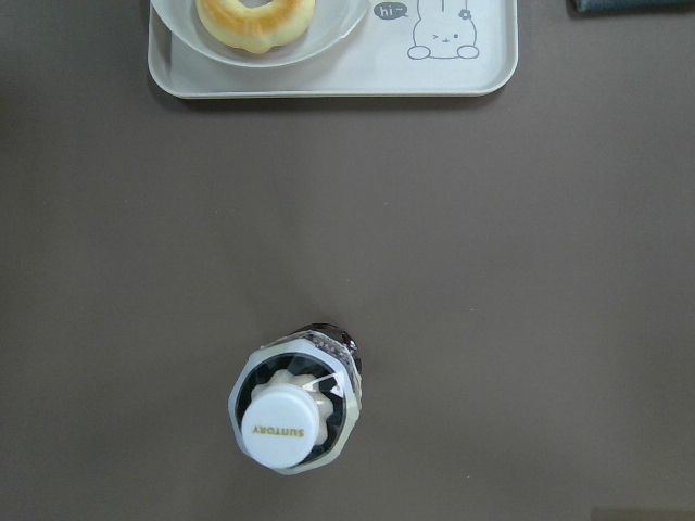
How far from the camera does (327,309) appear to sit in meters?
0.407

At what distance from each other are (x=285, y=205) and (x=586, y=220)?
0.808ft

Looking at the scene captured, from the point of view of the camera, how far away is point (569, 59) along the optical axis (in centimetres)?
42.0

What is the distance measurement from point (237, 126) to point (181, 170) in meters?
0.060

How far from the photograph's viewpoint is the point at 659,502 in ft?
1.265

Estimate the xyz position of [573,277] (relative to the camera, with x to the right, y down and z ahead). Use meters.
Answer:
(0.181, 0.015, 0.403)

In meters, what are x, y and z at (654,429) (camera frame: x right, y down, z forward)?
(0.238, 0.133, 0.391)

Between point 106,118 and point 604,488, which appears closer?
point 604,488

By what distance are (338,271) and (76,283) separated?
0.217m

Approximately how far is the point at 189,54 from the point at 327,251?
20.6 cm

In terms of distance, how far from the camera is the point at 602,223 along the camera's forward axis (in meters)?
0.407

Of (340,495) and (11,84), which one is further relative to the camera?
(11,84)

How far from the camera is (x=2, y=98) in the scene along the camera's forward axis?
0.432 m

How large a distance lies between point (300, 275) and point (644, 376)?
28.4 centimetres

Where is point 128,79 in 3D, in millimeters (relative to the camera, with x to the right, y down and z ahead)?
(-189, -154, 430)

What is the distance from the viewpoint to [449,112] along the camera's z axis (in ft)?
1.373

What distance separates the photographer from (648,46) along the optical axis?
16.49 inches

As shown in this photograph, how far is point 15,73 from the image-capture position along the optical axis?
434mm

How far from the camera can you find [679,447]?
0.389 meters
